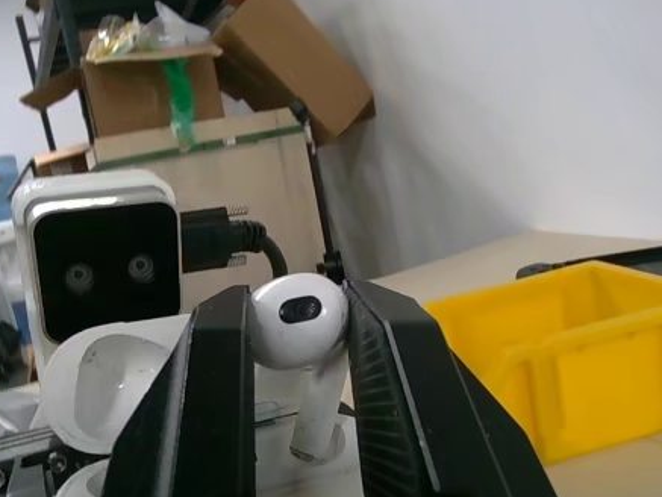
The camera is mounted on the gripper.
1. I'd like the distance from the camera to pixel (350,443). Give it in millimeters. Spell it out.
One hundred six millimetres
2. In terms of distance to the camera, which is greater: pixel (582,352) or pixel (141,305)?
Pixel (582,352)
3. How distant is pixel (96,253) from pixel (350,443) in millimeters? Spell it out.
Ninety millimetres
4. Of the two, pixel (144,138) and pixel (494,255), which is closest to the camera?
Pixel (494,255)
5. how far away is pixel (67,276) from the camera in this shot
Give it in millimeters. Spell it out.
One hundred fifty-four millimetres
